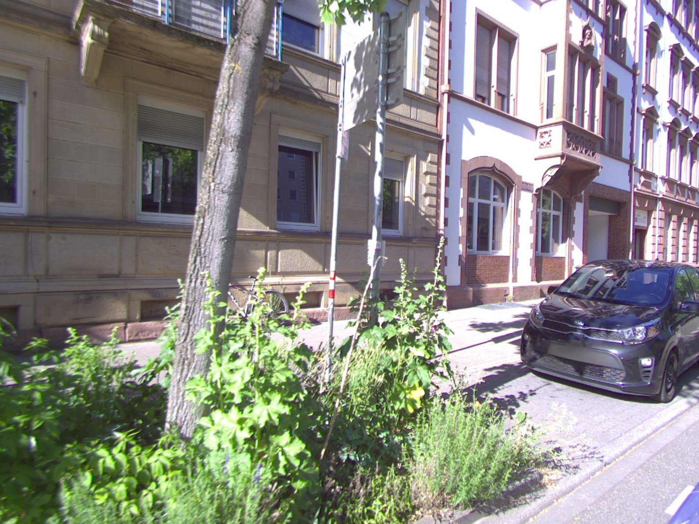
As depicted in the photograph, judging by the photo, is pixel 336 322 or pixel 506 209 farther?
pixel 506 209

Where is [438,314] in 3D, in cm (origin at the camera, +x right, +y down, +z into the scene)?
(196, 111, 970)

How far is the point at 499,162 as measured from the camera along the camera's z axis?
12.0 meters

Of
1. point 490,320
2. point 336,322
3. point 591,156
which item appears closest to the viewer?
point 336,322

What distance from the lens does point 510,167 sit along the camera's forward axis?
40.5ft

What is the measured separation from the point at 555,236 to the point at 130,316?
13.2 meters

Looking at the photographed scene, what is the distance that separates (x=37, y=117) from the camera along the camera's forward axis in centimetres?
579

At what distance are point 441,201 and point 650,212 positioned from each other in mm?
14609

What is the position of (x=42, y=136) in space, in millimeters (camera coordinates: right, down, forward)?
(-3943, -1561, 5816)

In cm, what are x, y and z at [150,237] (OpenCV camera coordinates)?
(-292, -35, 664)

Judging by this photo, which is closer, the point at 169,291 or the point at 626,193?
the point at 169,291

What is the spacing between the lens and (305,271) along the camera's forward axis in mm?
8292

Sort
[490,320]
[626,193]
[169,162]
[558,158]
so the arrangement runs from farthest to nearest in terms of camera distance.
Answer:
[626,193] > [558,158] > [169,162] > [490,320]

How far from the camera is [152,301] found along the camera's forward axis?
6.77m

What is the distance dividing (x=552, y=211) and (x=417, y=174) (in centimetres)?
685

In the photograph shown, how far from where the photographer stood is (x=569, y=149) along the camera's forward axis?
503 inches

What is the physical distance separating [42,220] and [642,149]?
21.0 m

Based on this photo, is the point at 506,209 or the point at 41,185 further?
the point at 506,209

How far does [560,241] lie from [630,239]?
5.02 metres

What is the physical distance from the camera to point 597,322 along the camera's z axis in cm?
483

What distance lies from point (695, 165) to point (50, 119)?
93.9 ft

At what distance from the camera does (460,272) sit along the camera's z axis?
11163 millimetres

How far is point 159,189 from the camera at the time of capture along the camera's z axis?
10887mm
